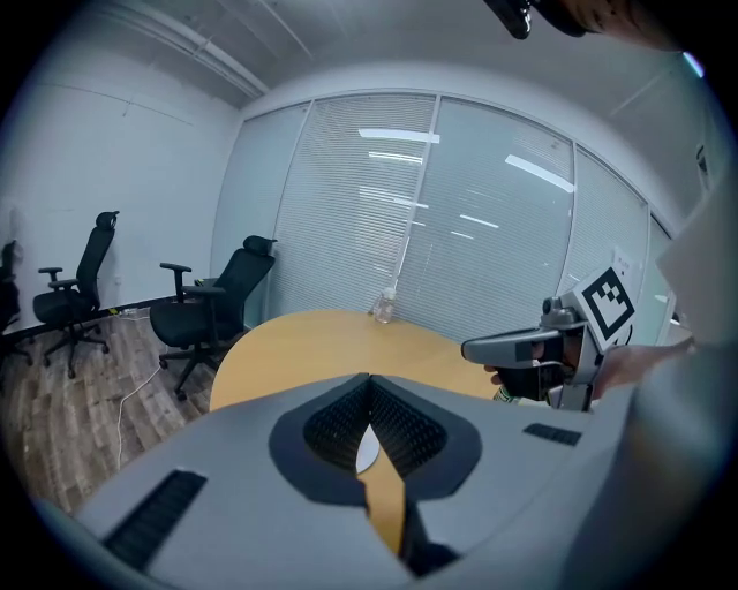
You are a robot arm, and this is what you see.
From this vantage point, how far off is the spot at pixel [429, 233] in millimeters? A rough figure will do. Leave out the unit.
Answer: 1008
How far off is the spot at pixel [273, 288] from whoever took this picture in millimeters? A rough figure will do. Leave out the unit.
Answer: 1416
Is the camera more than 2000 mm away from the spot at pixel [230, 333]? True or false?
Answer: false
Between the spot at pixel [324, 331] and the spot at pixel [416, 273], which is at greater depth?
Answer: spot at pixel [416, 273]
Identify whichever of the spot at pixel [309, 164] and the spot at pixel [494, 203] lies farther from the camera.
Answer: spot at pixel [309, 164]
